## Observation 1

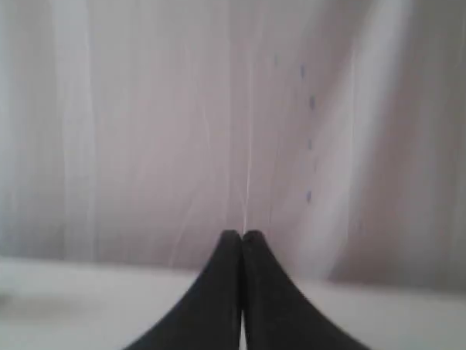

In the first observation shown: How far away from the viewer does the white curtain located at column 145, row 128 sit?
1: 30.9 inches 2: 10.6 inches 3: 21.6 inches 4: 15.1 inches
1

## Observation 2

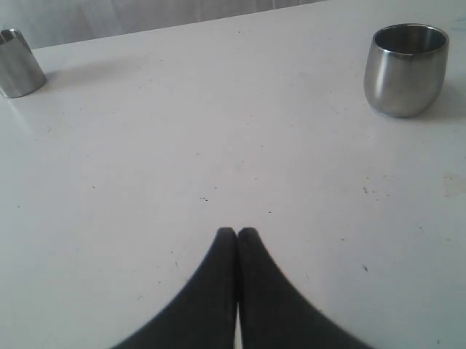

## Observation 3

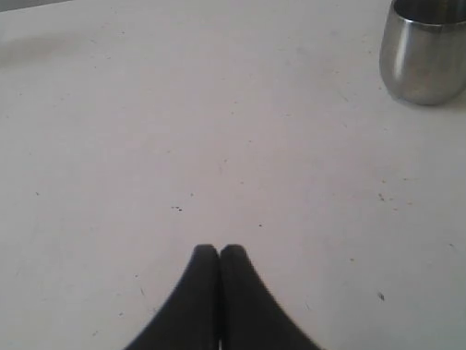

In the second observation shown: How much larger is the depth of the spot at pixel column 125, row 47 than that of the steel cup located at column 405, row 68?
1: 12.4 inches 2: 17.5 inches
1

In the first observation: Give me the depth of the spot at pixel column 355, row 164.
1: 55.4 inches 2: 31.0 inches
2

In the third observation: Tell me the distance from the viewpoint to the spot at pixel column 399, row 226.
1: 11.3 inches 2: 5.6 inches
1

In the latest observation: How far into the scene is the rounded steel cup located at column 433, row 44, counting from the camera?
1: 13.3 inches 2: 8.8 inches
1

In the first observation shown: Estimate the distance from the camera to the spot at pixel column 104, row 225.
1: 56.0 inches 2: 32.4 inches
2

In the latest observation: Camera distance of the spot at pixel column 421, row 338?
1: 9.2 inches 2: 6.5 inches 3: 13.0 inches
1

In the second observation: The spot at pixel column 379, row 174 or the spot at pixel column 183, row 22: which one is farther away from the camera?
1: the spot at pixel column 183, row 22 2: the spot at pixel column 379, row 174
1

